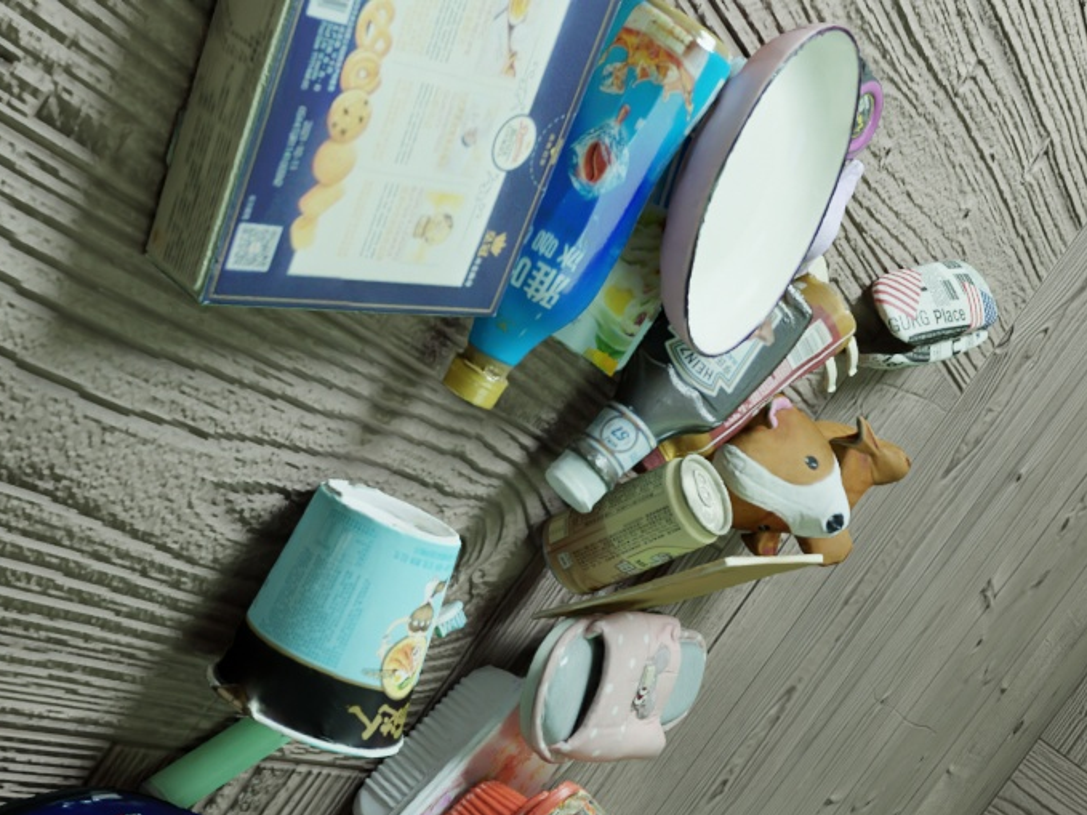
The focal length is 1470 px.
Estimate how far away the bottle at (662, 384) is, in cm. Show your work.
Opposite edges: (572, 509), (795, 286)
Actual size ≈ 19.7 cm
Size in pixels = √((795 − 572)² + (509 − 286)²) = 315 px
Distance from the camera = focal length × actual size / size in pixels = 1470 × 19.7 / 315 = 91.9 cm
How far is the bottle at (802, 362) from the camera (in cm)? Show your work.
Opposite edges: (815, 272), (644, 467)
Actual size ≈ 17.3 cm
Size in pixels = √((815 − 644)² + (467 − 272)²) = 259 px
Distance from the camera = focal length × actual size / size in pixels = 1470 × 17.3 / 259 = 98.2 cm
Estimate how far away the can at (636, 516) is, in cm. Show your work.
Opposite edges: (546, 565), (725, 485)
Actual size ≈ 12.6 cm
Size in pixels = √((725 − 546)² + (565 − 485)²) = 196 px
Distance from the camera = focal length × actual size / size in pixels = 1470 × 12.6 / 196 = 94.5 cm
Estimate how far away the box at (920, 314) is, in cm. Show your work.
Opposite edges: (860, 303), (997, 304)
Actual size ≈ 11.0 cm
Size in pixels = √((997 − 860)² + (304 − 303)²) = 137 px
Distance from the camera = focal length × actual size / size in pixels = 1470 × 11.0 / 137 = 118.0 cm
